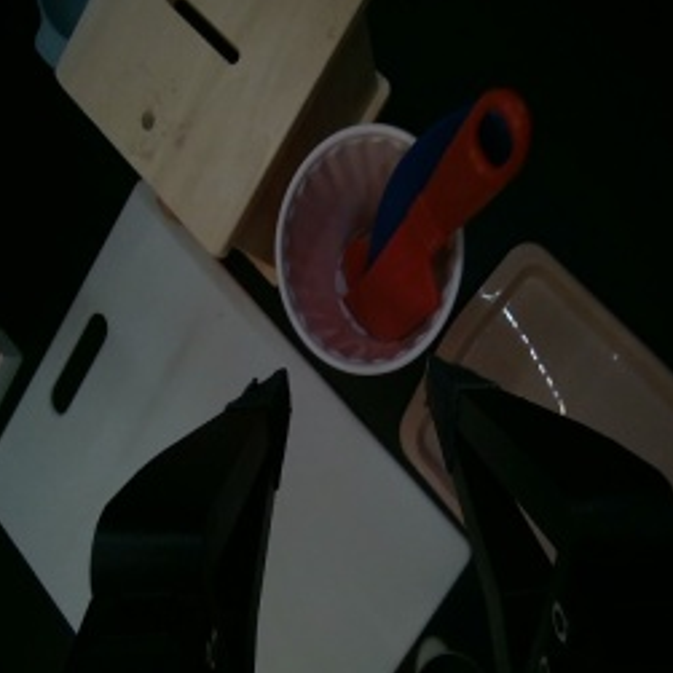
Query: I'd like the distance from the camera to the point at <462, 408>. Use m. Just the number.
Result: 0.115
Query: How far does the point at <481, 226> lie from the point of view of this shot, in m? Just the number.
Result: 0.310
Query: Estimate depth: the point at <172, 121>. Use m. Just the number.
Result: 0.244
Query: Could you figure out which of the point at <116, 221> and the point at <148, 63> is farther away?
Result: point at <116, 221>
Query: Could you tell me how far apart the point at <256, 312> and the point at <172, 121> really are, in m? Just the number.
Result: 0.128
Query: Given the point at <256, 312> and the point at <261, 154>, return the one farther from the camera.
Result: point at <256, 312>
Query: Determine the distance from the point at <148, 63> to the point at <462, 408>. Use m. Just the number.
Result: 0.241
